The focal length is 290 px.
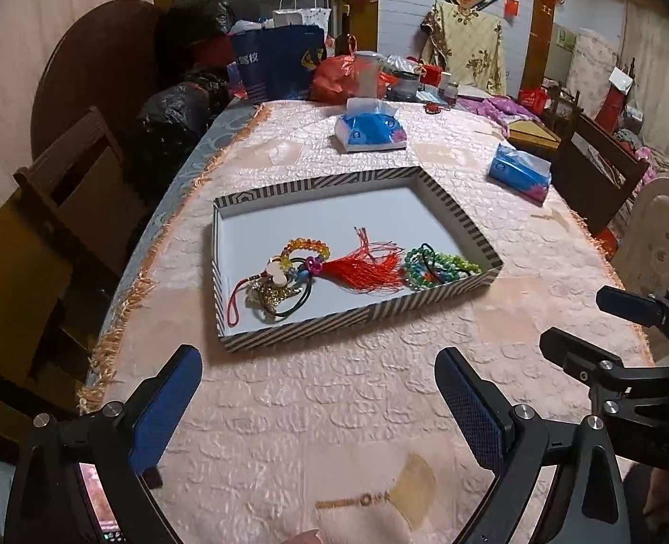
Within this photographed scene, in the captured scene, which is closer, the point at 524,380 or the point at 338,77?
the point at 524,380

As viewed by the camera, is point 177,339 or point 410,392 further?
point 177,339

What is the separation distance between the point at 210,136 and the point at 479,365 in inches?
28.84

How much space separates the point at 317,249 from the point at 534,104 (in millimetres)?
3454

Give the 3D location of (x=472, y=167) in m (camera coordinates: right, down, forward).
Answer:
(0.290, -0.217, 0.536)

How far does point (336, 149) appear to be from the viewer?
1.808 ft

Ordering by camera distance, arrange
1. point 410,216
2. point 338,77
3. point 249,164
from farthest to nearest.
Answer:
point 338,77 > point 249,164 > point 410,216

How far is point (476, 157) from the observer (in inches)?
22.53

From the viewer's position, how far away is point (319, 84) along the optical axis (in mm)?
719

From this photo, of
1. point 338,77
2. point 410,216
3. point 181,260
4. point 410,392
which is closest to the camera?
point 410,392

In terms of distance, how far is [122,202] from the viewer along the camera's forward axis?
0.69 m

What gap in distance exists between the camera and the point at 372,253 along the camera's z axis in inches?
14.34

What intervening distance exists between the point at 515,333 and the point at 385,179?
0.30 metres

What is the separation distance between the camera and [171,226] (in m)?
0.40

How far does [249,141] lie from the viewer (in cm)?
58.0

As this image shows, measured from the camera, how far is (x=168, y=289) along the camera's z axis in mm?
323

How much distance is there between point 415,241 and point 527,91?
136.92 inches

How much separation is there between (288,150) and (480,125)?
1.974 ft

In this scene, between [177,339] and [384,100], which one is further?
[384,100]

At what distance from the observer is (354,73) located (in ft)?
2.15

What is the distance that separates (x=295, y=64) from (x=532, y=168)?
0.72 m

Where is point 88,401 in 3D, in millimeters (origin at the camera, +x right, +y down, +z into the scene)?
(-275, 148, 216)

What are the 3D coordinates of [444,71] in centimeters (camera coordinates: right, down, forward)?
(109.1, -193.0, 218.7)
